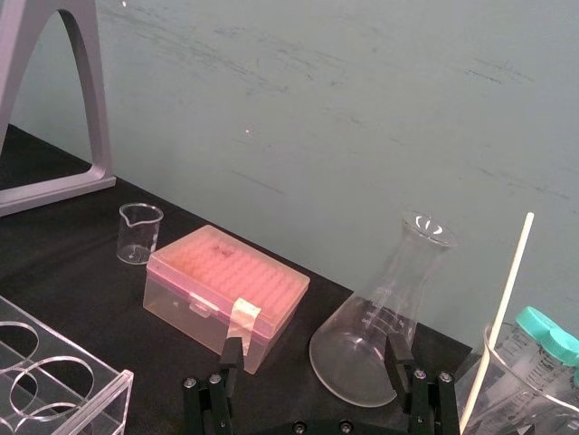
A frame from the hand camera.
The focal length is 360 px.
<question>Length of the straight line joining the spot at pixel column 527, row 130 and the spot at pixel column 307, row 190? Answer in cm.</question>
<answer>37.1 cm</answer>
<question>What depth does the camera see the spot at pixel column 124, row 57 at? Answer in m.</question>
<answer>0.721 m</answer>
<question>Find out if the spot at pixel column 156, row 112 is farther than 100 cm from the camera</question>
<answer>No</answer>
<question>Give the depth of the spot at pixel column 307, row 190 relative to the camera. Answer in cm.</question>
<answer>68.6 cm</answer>
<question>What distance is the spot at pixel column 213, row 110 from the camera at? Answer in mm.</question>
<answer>695 mm</answer>
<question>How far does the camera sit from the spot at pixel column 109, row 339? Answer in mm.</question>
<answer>264 mm</answer>
